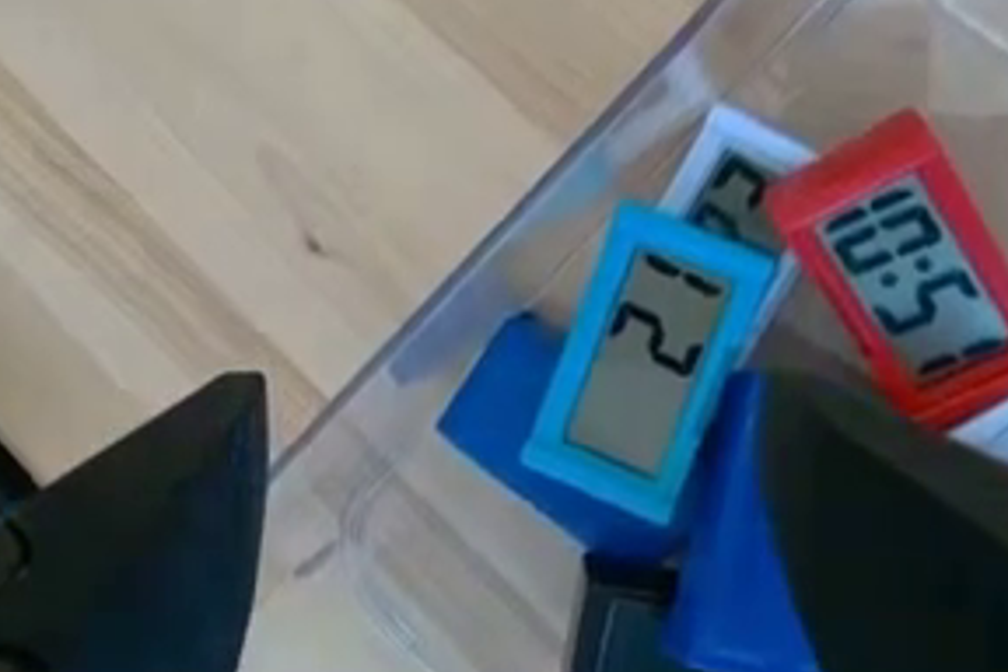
- right or left: where does the red rectangular digital clock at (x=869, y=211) have to go to get to the blue block at (x=488, y=414)?
= left
- For grasp planning: is the width of the red rectangular digital clock less than 0.081 meters? Return a boolean.
= True
